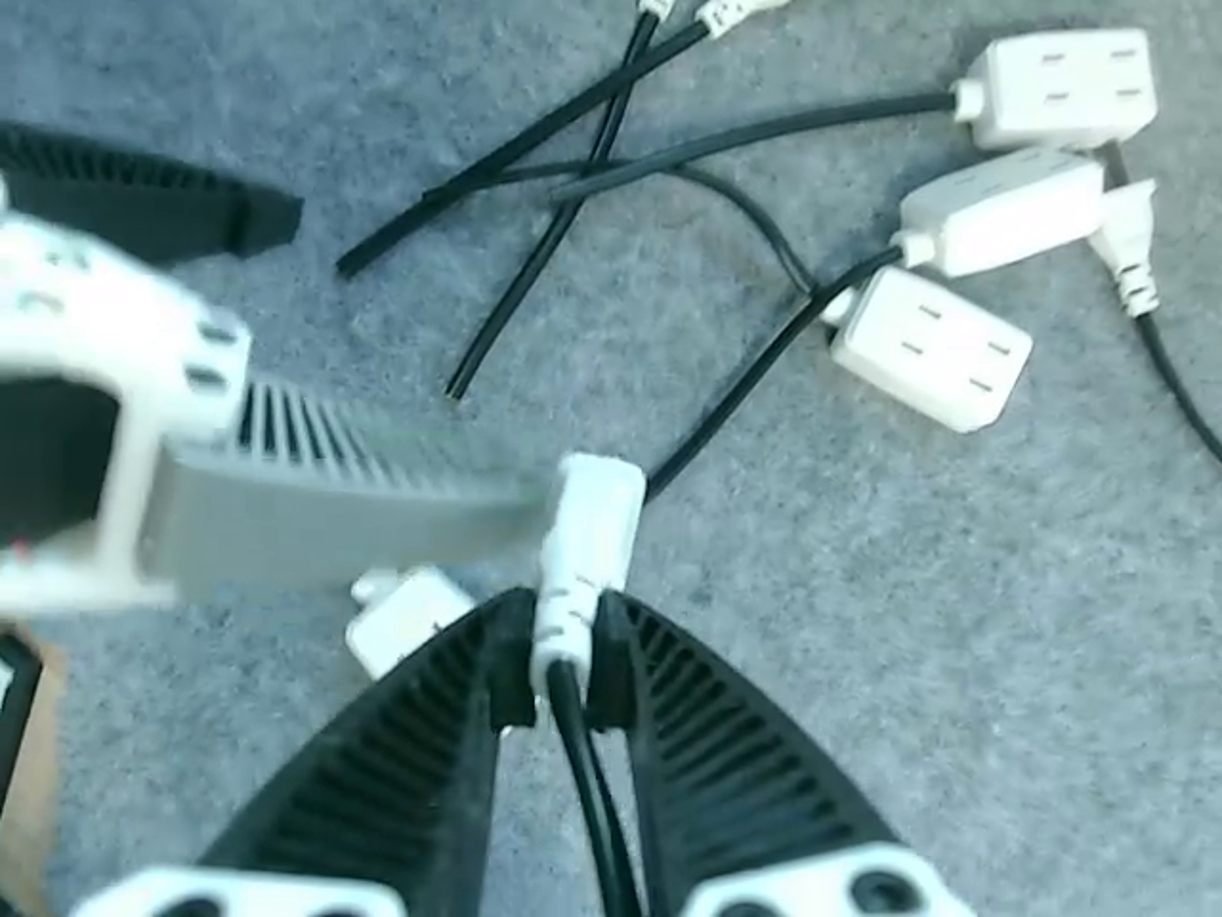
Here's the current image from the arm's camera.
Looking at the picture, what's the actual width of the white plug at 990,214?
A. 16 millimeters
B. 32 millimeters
B. 32 millimeters
